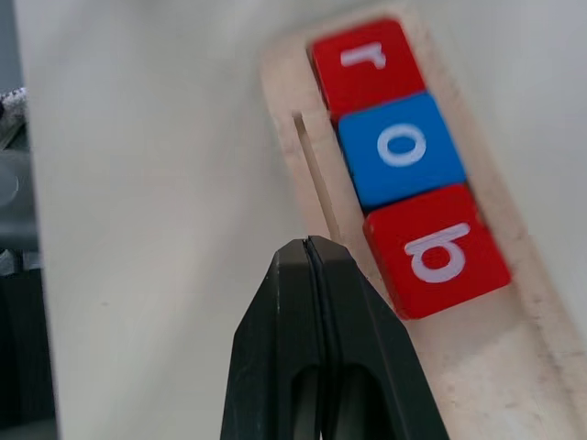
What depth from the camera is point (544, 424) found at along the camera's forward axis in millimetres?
97

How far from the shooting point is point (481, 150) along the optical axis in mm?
115

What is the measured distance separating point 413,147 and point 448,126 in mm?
19

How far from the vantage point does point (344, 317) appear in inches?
2.53

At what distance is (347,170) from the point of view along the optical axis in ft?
0.381

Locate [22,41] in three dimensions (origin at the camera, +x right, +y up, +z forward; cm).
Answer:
(-12.5, 8.4, 16.8)

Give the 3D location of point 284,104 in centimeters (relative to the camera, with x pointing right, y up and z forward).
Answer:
(-0.1, 4.1, 12.8)

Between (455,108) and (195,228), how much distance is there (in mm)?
99

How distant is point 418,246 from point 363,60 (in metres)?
0.066

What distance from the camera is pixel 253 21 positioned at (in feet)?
0.482

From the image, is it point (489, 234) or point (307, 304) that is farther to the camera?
point (489, 234)

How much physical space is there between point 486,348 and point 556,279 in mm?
30

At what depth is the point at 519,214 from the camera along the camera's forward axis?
0.356ft

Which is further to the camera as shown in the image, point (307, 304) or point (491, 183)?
point (491, 183)

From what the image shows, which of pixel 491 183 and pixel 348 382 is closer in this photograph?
pixel 348 382

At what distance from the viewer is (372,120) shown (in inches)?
4.42

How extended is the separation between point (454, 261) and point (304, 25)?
0.105 meters

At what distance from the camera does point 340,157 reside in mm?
119

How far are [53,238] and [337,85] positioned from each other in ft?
0.405

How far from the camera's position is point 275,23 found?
144 mm

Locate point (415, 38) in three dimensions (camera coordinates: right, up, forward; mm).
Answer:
(45, 64, 127)
